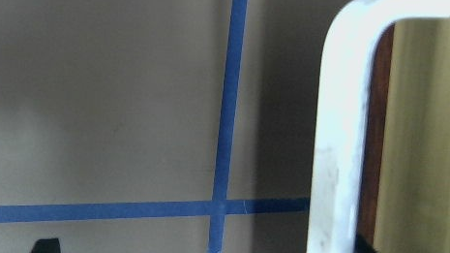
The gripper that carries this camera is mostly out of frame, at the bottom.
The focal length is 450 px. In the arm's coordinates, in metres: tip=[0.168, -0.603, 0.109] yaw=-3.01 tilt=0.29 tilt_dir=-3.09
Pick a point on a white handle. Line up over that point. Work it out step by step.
White handle: pixel (340, 161)
Going straight down, the gripper lands at: (127, 157)
Error right in the image ≈ 0.031 m
Error up in the image ≈ 0.039 m
Image right, in the arm's axes = (cos(yaw), sin(yaw)) = (cos(-3.01), sin(-3.01)) = (-0.991, -0.131)
Image up, in the arm's axes = (-sin(yaw), cos(yaw)) = (0.131, -0.991)
Move = error right × image right + error up × image up = 0.031 × (-0.991, -0.131) + 0.039 × (0.131, -0.991) = (-0.026, -0.043) m
Target = tip + move = (0.168, -0.603) + (-0.026, -0.043) = (0.142, -0.646) m
Distance to move = √((-0.026)² + (-0.043)²) = 0.050 m
Lined up to begin with (within 0.02 m)? 0.050 ≥ 0.02, so no
